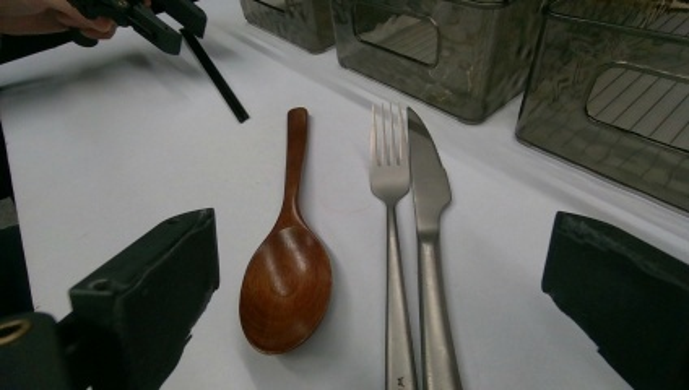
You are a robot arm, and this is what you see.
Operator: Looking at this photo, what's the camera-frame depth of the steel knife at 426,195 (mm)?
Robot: 195 millimeters
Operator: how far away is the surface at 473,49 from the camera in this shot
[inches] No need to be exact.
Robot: 8 inches
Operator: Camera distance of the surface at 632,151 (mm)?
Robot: 171 millimeters
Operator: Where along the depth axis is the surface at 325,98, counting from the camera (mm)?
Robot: 282 millimeters
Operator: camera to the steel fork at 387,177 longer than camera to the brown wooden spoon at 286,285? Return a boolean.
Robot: true
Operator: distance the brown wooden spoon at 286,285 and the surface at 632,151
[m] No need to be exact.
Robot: 0.18 meters
